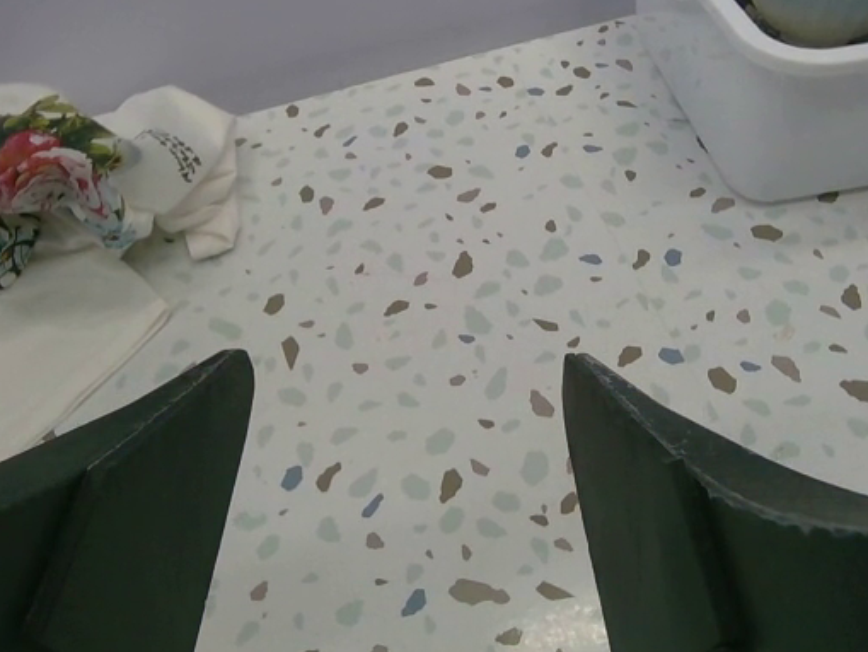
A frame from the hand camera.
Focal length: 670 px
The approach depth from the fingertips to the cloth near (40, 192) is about 23.4 cm.
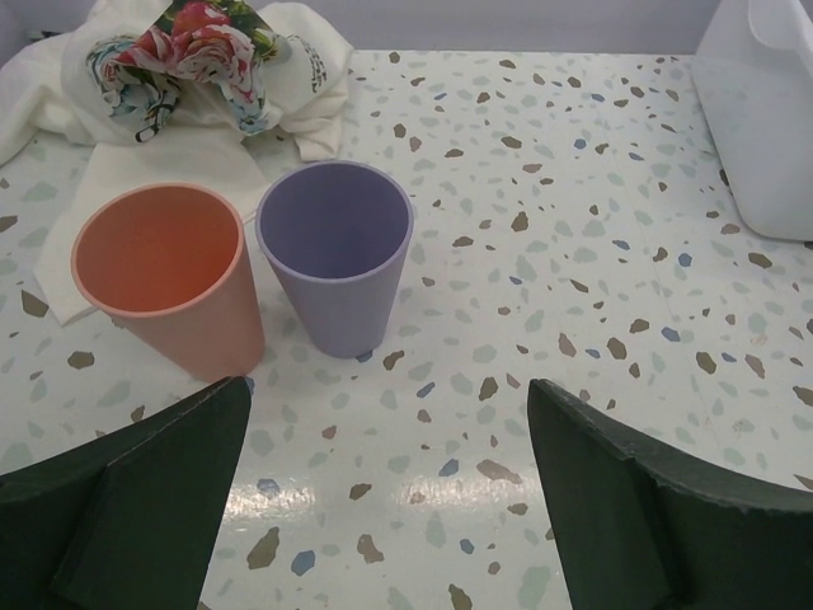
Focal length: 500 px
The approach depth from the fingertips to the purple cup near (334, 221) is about 18.0 cm.
